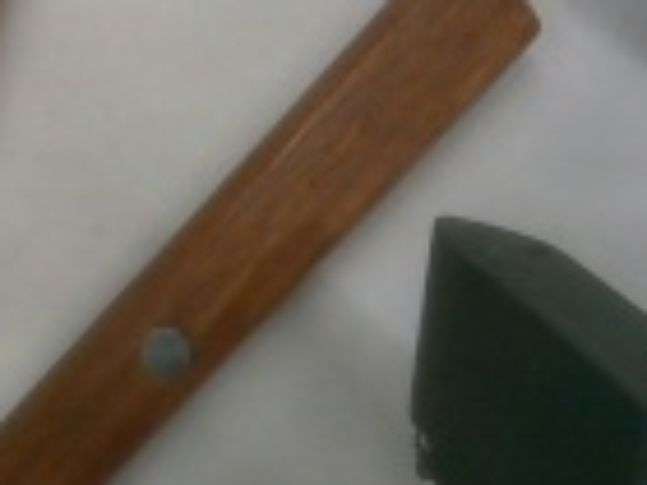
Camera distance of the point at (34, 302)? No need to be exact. Close to 13 centimetres.
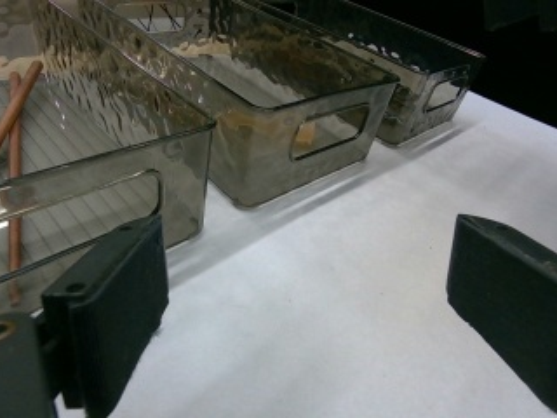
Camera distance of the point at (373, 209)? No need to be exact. Close to 29 centimetres.
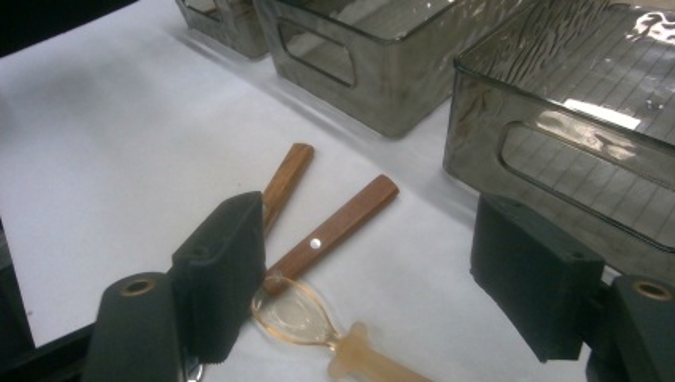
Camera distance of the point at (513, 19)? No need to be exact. Close to 18 centimetres.
